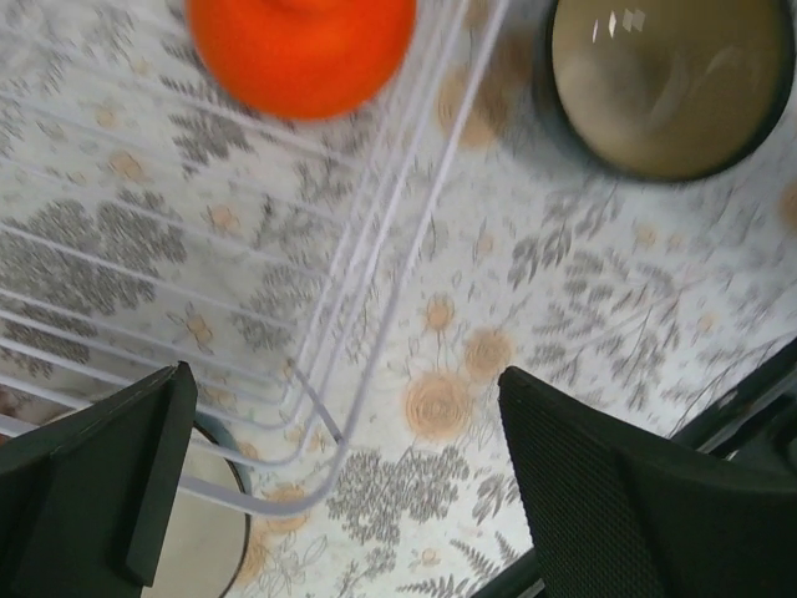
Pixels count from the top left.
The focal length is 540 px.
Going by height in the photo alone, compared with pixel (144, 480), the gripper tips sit higher.
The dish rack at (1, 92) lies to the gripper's left.
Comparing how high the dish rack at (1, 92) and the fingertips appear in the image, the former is higher.
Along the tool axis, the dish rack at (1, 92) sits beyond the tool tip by 18.3 cm.
